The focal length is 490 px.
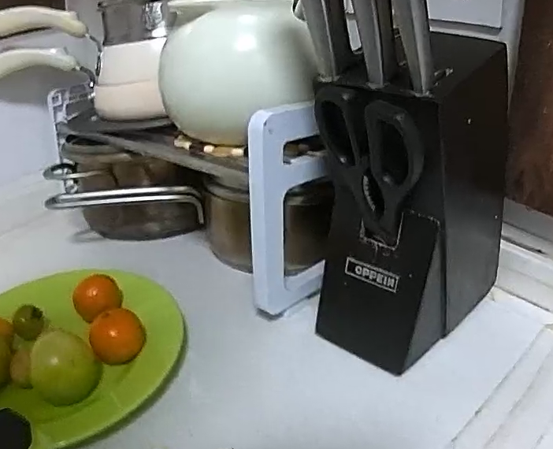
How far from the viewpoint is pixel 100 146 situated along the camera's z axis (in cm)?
48.0

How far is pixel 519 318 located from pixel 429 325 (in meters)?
0.125

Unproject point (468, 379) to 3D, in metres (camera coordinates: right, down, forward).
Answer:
(0.140, 0.109, 0.321)

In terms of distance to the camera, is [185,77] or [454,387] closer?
[454,387]

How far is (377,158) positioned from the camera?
0.267m

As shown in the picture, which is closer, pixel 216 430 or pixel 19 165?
pixel 216 430

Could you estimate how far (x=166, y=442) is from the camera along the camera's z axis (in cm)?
27.2

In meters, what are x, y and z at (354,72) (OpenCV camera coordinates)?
(0.044, -0.091, 0.278)

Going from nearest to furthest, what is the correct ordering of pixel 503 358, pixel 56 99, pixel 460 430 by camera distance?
pixel 460 430, pixel 503 358, pixel 56 99

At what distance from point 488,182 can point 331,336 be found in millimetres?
163

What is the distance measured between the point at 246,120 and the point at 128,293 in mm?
176

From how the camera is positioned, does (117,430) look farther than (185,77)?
No

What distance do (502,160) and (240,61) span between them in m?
0.202

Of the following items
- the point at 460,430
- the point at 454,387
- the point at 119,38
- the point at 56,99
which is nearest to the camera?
the point at 460,430

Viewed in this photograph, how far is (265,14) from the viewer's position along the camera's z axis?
333mm

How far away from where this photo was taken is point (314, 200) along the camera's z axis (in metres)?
0.413

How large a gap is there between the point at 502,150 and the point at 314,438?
0.243 meters

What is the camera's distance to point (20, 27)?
46.8 cm

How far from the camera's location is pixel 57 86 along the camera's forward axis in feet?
1.941

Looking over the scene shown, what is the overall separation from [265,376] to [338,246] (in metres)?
0.105

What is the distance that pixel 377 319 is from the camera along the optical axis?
1.066 ft

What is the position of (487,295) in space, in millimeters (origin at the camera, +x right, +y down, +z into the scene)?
(197, 61, 423)

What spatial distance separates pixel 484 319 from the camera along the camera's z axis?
0.389m
